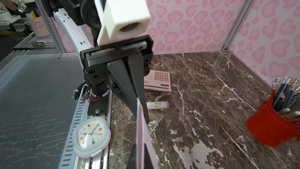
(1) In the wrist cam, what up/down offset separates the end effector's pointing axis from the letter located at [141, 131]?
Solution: Up: 0.4 cm.
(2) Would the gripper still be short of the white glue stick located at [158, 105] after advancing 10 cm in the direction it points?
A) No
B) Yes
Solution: B) Yes
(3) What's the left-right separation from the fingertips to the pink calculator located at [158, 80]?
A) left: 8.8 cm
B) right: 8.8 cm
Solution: B) right: 8.8 cm
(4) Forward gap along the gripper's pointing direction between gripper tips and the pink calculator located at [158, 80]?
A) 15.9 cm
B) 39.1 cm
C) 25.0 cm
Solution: B) 39.1 cm
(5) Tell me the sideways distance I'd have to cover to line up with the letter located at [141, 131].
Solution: Right: 0.3 cm.
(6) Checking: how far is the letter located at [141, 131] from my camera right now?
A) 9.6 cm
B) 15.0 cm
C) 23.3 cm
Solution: A) 9.6 cm
